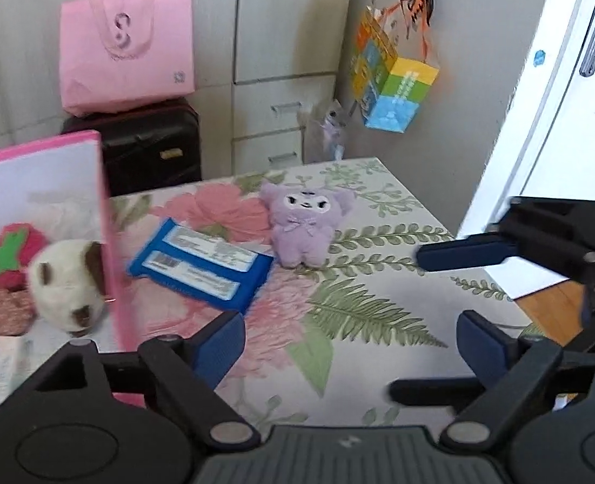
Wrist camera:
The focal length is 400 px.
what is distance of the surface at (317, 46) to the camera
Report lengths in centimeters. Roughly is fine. About 111 cm
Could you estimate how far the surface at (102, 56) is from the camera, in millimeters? About 748 mm
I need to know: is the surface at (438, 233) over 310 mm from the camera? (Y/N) Y
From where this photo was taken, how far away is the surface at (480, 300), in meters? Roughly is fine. About 0.39 m
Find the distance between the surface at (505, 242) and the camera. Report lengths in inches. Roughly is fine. About 8 in
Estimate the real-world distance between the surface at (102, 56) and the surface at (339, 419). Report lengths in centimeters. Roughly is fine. About 85 cm
